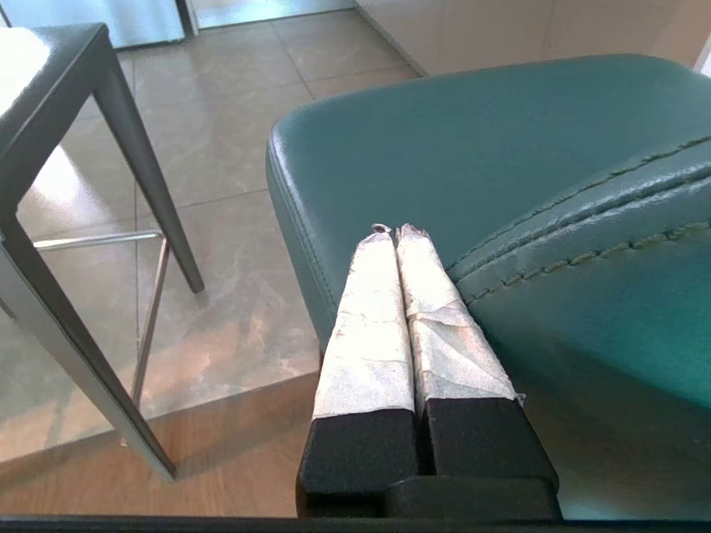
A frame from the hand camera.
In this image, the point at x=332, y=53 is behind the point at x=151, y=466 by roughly 1.2 m.
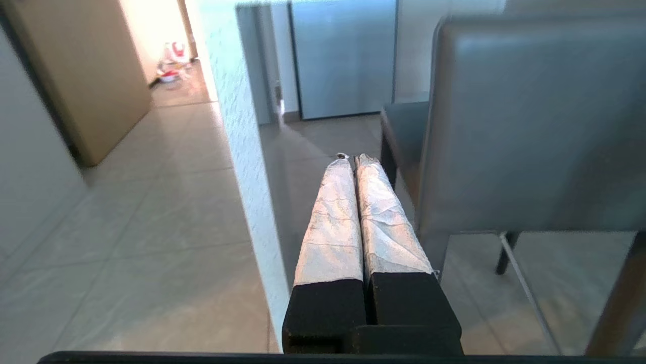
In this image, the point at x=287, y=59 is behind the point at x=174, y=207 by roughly 0.6 m.
